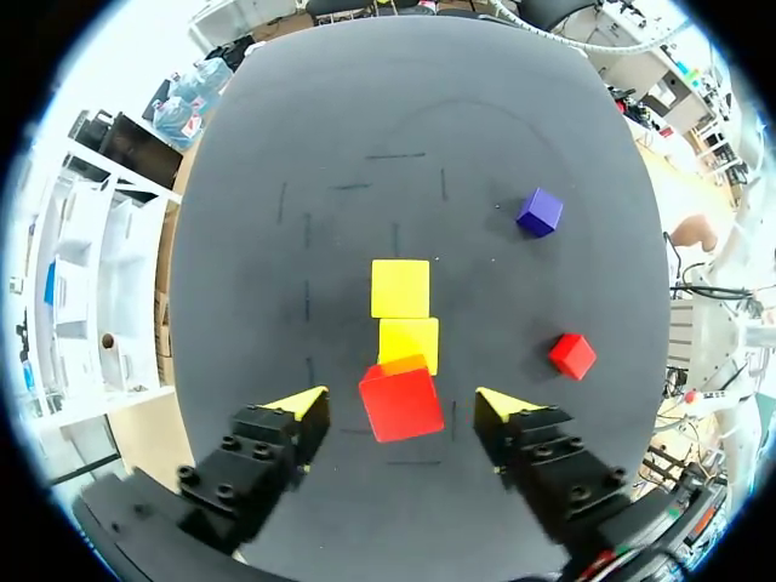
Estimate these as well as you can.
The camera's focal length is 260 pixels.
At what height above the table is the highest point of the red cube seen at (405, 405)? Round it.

approximately 5 inches

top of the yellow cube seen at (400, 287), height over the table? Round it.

approximately 3 inches

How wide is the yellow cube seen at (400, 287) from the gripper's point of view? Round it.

approximately 1 inch

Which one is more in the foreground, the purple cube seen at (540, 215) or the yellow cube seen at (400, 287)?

the yellow cube

